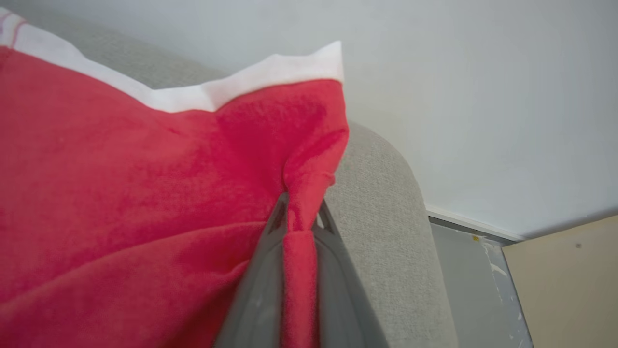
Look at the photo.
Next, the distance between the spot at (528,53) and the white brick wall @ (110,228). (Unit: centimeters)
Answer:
I don't see the white brick wall anywhere in the frame.
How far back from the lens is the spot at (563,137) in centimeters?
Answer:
40.6 cm, roughly.
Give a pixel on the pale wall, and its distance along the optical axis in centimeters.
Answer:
(458,96), 35.8 cm
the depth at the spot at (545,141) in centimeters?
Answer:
That's 41.7 cm.
